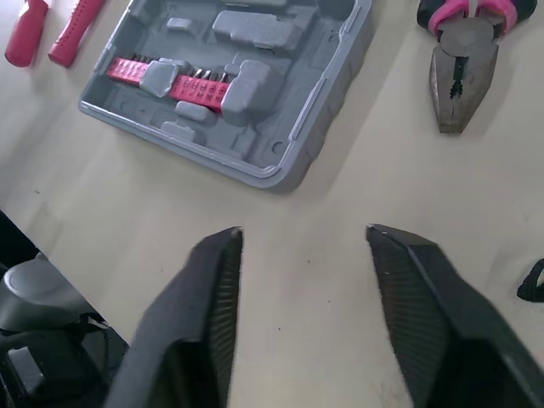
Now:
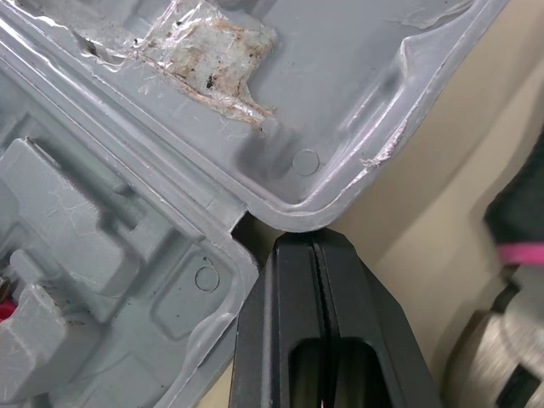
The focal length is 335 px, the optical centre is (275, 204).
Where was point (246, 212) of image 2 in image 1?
out of view
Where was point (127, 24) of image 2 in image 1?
out of view
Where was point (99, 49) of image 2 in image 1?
out of view
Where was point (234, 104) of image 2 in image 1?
out of view
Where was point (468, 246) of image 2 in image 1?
out of view
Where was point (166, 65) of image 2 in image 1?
out of view
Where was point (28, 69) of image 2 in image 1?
out of view
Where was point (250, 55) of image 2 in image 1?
out of view
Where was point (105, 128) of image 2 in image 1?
out of view
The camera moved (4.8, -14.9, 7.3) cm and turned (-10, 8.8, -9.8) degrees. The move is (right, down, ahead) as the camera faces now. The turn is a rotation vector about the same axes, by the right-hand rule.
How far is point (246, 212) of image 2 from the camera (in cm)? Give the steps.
Match in image 1: out of view, so can't triangulate
Depth: about 9.0 cm
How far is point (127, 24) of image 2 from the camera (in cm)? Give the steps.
Match in image 1: out of view, so can't triangulate
Depth: about 12.6 cm
